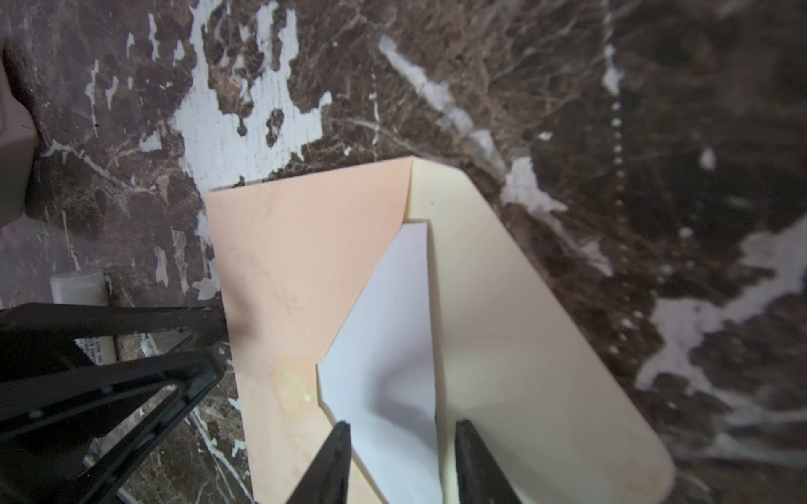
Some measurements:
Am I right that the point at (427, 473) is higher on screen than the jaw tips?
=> no
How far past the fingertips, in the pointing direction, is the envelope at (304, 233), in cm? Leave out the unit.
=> 4.5
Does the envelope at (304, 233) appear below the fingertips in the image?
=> no
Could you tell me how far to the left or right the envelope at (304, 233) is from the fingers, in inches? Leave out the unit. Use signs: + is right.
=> -1.5
